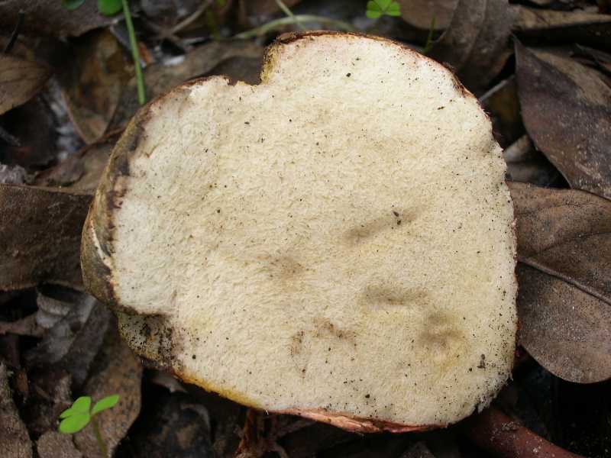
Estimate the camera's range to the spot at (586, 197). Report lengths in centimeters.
23.2 centimeters
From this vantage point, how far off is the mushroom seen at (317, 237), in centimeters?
20.8 centimeters
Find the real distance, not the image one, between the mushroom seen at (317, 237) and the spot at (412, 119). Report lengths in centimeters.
3.6 centimeters
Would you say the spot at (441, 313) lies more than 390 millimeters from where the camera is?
nope
